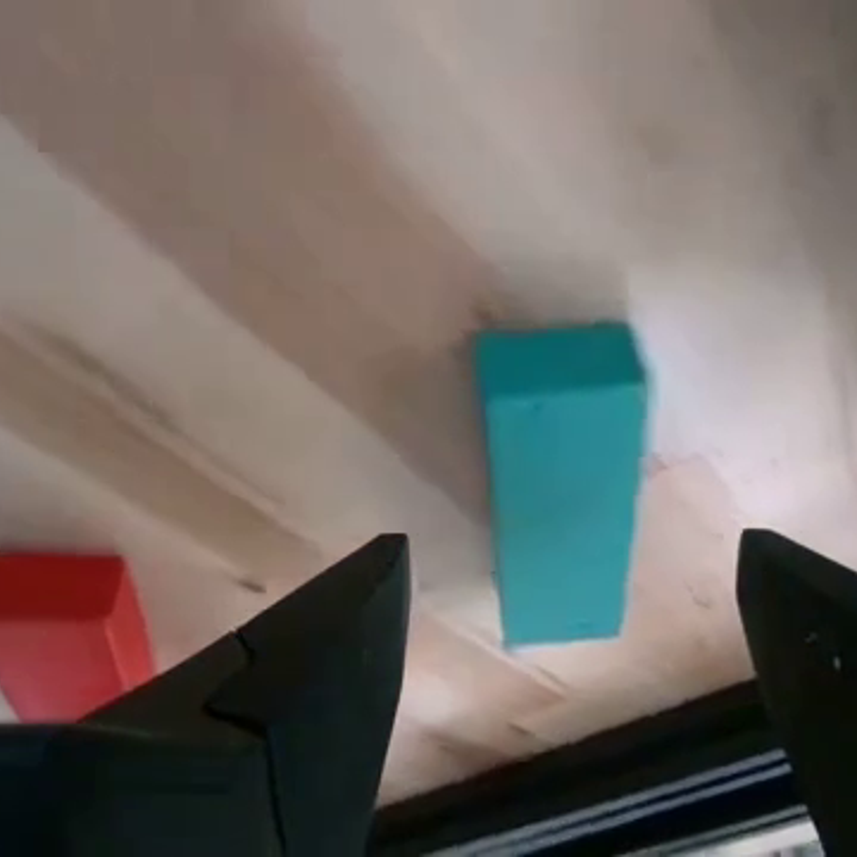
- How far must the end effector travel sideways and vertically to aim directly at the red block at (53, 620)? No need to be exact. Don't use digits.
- nine centimetres left and two centimetres down
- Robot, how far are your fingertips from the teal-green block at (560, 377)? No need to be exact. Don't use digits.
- three centimetres
